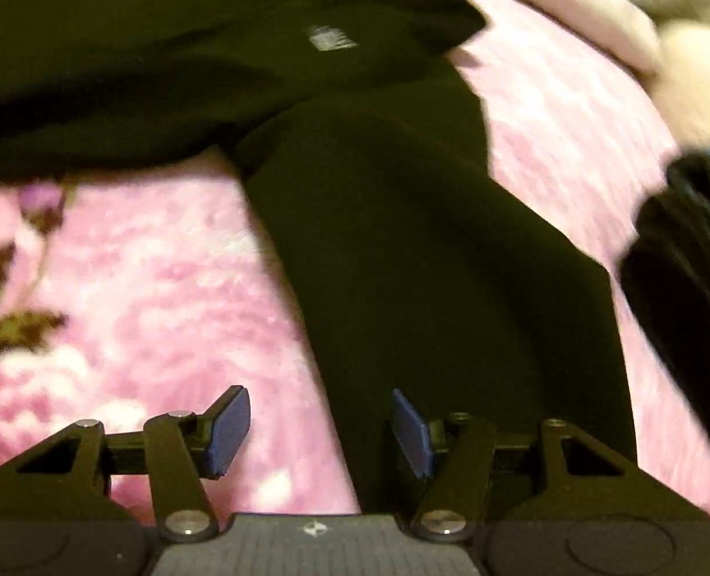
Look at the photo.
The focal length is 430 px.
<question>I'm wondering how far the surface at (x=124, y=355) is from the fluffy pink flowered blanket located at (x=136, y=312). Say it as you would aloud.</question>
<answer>nineteen millimetres</answer>
